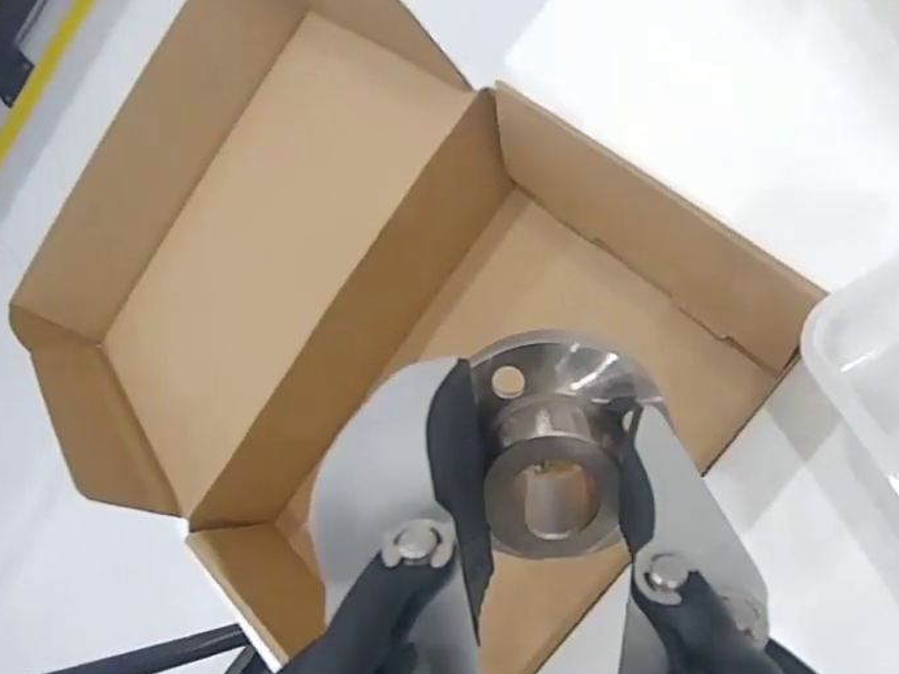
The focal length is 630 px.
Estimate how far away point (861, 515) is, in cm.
30.4
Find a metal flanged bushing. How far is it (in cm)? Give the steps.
Location: (555, 395)
Edges: (562, 331), (585, 553)
Size in the image = √((585 − 562)² + (553 − 331)²) = 223 px
Physical size ≈ 4.9 cm
Distance from the camera = focal length × physical size ÷ size in the image = 630 × 4.9 ÷ 223 = 13.8 cm
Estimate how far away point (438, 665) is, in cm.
9.8
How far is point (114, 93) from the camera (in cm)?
126.2
